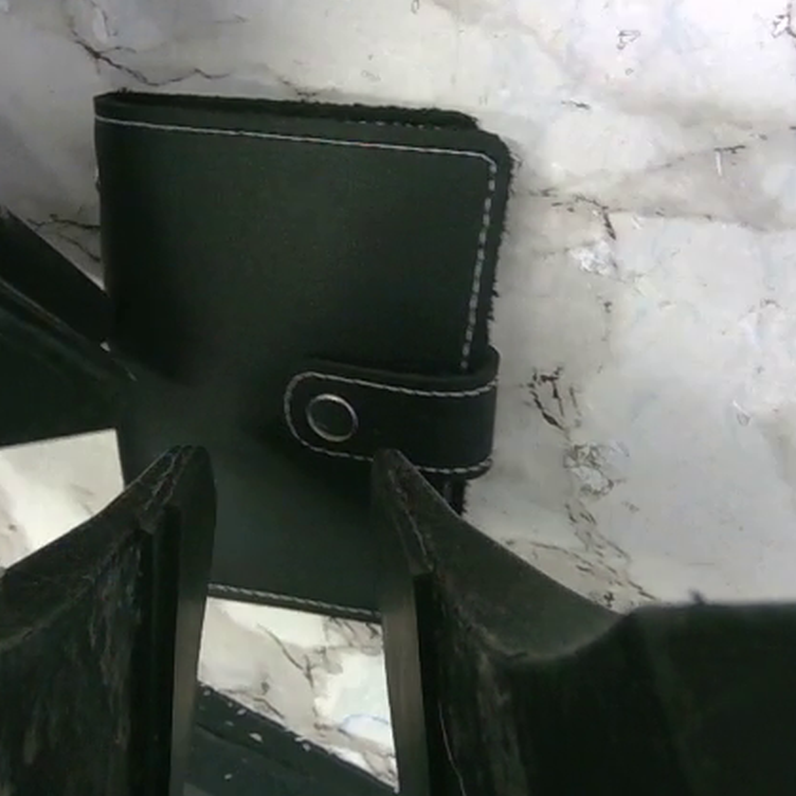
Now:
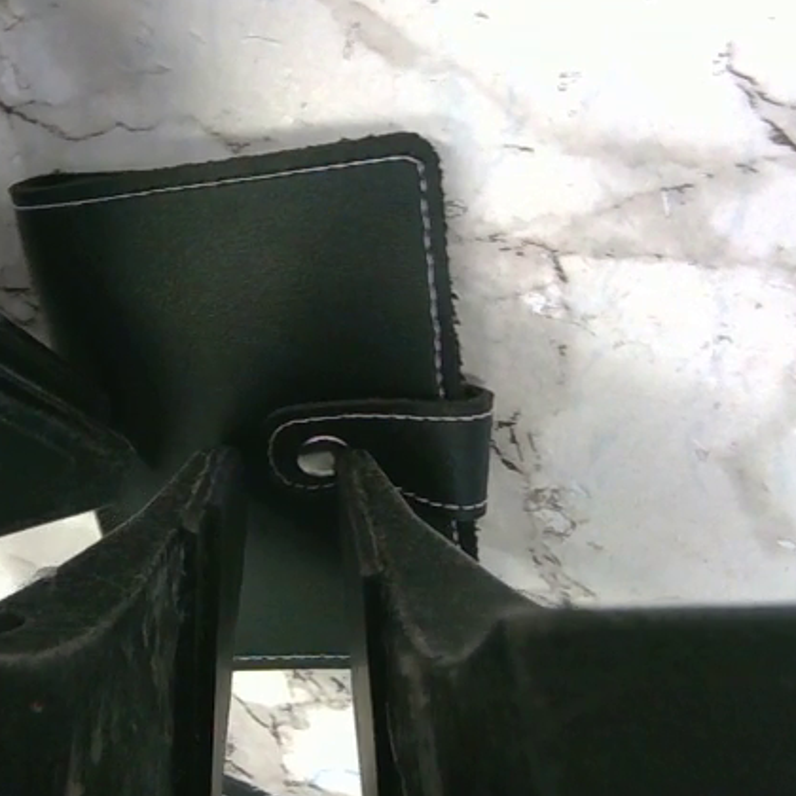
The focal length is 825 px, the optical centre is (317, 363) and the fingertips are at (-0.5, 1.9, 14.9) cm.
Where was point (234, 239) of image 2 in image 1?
[305, 195]
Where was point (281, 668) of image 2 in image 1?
[314, 612]
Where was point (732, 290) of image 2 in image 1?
[781, 254]
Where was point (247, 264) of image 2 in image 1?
[312, 220]
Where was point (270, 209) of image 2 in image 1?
[344, 174]
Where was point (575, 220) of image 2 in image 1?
[627, 178]
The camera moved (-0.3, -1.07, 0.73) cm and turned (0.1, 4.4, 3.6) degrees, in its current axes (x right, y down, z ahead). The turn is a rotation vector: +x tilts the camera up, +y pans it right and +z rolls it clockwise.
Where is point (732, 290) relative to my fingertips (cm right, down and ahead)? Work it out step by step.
In image 1: (781, 254)
Lens distortion: small
Corrected for the turn = (781, 254) rotated by (-0.1, -4.4, -3.6) degrees = (694, 234)
Parallax in y = 234 − 290 = -56 px
Pixels from centre = 234 − 363 = -129 px
Depth = (focal length × move down − pixels from centre × move ahead) ÷ parallax = (825 × (-1.07) − (-129) × 0.73) ÷ (-56) = (-882.75 − (-94.17)) ÷ (-56) = -788.58 ÷ (-56) = 14.1 cm
Right of the camera = (x − centre x) × depth ÷ focal length = (732 − 317) × 14.1 ÷ 825 = 7.1 cm
Down from the camera = (y − centre y) × depth ÷ focal length = (290 − 363) × 14.1 ÷ 825 = -1.2 cm
From the fingertips = (right, down, depth) − fingertips = (7.1, -1.2, 14.1) − (-0.5, 1.9, 14.9) = (7.6, -3.1, -0.8) cm
Is that point where the fingertips would close? no
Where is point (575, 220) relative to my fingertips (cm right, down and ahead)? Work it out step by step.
In image 1: (627, 178)
Lens distortion: small
Corrected for the turn = (627, 178) rotated by (-0.1, -4.4, -3.6) degrees = (545, 167)
Parallax in y = 167 − 220 = -53 px
Pixels from centre = 167 − 363 = -196 px
Depth = (focal length × move down − pixels from centre × move ahead) ÷ parallax = (825 × (-1.07) − (-196) × 0.73) ÷ (-53) = (-882.75 − (-143.08)) ÷ (-53) = -739.67 ÷ (-53) = 14.0 cm
Right of the camera = (x − centre x) × depth ÷ focal length = (575 − 317) × 14.0 ÷ 825 = 4.4 cm
Down from the camera = (y − centre y) × depth ÷ focal length = (220 − 363) × 14.0 ÷ 825 = -2.4 cm
From the fingertips = (right, down, depth) − fingertips = (4.4, -2.4, 14.0) − (-0.5, 1.9, 14.9) = (4.9, -4.3, -0.9) cm
Is that point where the fingertips would close? no
